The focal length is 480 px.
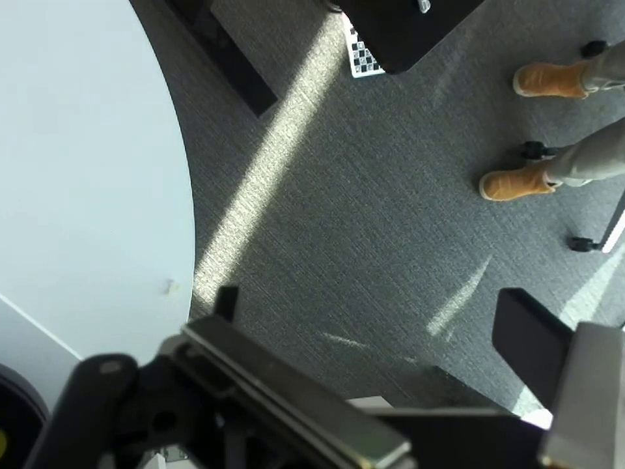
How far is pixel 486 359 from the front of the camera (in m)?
1.66

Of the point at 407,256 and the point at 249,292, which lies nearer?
the point at 249,292

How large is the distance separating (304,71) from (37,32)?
0.94 m

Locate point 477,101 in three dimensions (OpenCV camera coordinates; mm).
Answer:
(501, -407, 1501)

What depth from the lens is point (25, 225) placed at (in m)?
0.44

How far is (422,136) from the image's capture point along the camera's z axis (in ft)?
4.75

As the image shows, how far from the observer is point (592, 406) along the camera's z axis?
0.299 feet

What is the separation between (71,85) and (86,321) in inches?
9.24

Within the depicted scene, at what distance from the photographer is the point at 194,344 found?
0.11 m

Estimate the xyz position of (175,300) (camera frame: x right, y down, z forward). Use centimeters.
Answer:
(-15.3, 7.4, 52.3)

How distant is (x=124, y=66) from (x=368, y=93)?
99.1cm

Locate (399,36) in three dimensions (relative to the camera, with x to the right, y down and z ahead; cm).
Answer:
(9.0, -20.7, 50.8)

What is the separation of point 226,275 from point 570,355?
1.23 m

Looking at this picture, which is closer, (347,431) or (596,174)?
(347,431)

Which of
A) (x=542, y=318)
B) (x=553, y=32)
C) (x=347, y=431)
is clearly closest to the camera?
(x=347, y=431)

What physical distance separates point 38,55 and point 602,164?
4.273 feet

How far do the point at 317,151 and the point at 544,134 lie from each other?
79.1 centimetres

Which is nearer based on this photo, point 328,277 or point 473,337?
point 328,277

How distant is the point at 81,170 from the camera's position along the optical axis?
457mm

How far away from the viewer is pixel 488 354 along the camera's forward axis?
1.66m

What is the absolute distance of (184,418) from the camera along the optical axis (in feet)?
0.35

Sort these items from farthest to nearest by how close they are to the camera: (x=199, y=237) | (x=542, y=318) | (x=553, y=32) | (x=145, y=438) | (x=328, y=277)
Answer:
(x=553, y=32) > (x=328, y=277) > (x=199, y=237) > (x=542, y=318) > (x=145, y=438)

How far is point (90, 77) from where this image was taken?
17.82 inches
